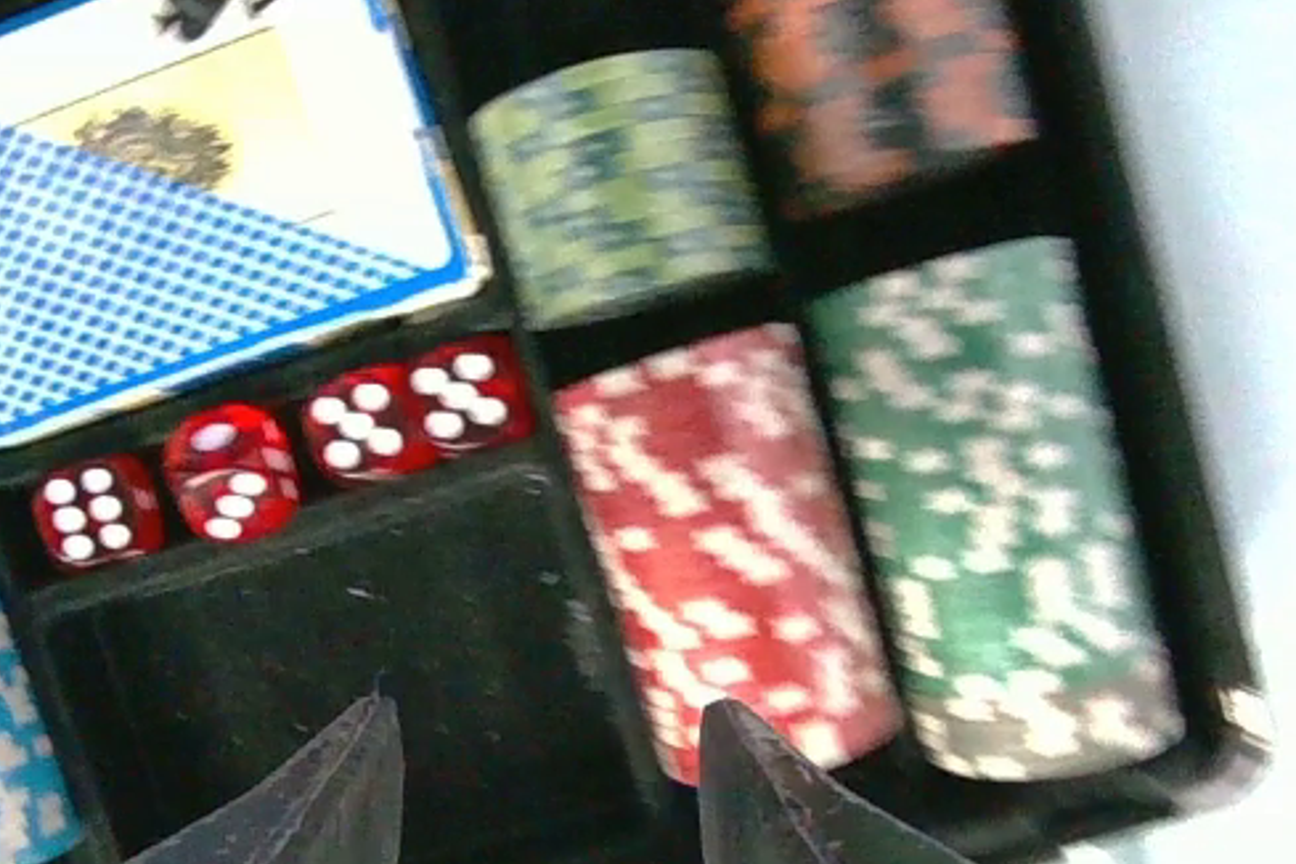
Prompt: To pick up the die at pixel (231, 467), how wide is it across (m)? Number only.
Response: 0.021

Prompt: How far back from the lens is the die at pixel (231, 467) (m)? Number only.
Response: 0.194

